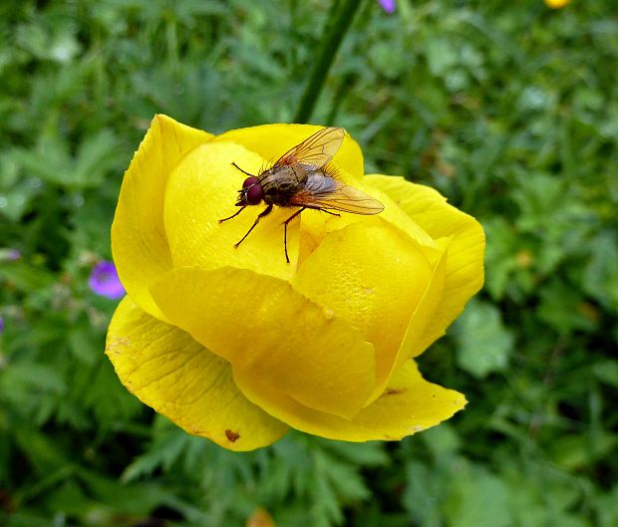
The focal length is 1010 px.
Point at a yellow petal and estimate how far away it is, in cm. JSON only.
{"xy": [373, 418], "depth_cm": 8.3}
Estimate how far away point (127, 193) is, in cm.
7.9
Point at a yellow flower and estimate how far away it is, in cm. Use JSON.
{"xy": [273, 307], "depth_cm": 7.5}
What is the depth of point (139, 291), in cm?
8.2
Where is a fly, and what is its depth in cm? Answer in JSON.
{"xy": [303, 184], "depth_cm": 8.0}
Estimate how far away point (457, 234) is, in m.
0.085
